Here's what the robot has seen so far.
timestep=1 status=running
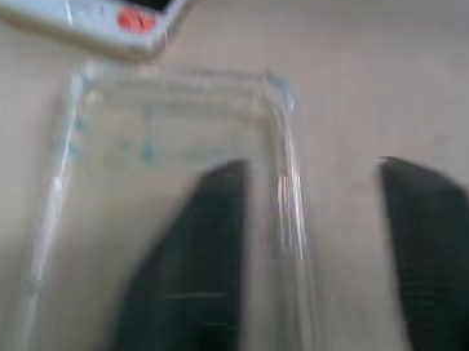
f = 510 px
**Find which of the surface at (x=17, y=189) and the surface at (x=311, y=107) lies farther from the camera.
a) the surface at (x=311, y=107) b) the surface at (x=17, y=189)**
a

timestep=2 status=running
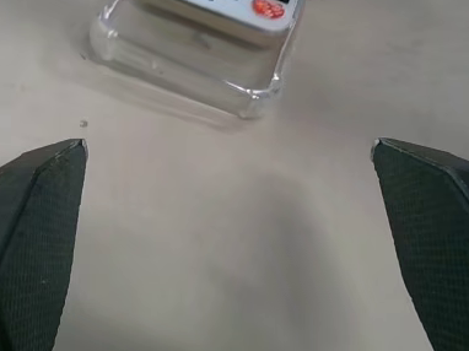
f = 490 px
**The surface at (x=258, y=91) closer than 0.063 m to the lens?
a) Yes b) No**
b

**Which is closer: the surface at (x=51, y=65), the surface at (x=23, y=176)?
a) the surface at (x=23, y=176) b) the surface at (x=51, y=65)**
a

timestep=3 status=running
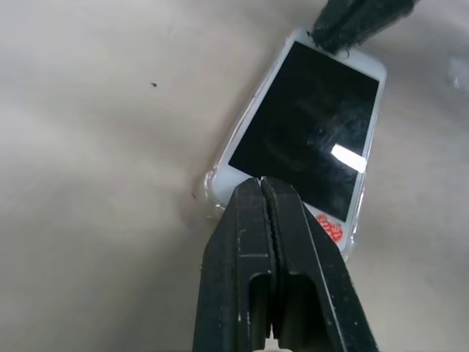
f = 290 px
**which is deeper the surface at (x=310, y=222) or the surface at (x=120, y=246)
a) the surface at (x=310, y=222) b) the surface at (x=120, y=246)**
b

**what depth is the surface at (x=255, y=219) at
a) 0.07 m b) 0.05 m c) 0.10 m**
a

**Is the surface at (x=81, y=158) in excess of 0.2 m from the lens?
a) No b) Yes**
a

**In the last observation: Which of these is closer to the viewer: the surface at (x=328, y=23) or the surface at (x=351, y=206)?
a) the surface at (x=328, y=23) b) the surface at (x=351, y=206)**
b

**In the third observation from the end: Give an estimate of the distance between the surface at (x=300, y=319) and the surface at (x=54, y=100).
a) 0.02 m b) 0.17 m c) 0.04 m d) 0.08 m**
d

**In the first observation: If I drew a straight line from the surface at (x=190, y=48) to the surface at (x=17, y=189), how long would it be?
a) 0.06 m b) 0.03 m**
a

